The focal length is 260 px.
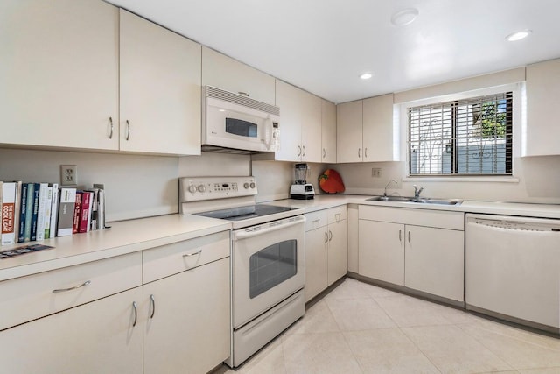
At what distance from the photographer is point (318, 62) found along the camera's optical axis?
215cm

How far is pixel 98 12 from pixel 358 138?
272 cm

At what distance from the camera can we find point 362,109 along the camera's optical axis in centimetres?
318

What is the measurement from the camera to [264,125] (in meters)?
2.19

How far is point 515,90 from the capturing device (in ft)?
7.96

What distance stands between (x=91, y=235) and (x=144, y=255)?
1.23ft

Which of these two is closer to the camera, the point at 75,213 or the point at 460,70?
the point at 75,213

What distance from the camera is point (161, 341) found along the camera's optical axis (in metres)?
1.24

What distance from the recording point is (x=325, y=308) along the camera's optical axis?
2.32 meters

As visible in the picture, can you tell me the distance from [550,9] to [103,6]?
8.12 feet

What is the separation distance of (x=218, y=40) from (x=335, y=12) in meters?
0.80

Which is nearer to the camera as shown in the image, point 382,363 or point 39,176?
point 39,176

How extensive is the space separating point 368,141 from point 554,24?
1712 millimetres

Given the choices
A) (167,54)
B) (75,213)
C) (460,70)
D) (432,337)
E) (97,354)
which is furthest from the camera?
(460,70)

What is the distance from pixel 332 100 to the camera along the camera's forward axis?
127 inches

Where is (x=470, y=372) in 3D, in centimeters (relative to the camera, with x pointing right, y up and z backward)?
(116, -113, -155)

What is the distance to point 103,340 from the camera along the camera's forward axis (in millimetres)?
1050

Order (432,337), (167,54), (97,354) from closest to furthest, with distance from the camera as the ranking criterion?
1. (97,354)
2. (167,54)
3. (432,337)

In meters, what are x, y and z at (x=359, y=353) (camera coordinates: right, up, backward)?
(0.54, -1.13, -1.74)

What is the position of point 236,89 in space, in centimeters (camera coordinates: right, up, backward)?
(-35, 78, -204)

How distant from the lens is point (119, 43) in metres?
1.38

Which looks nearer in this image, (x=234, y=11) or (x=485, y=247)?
(x=234, y=11)

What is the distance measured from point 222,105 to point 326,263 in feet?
5.76
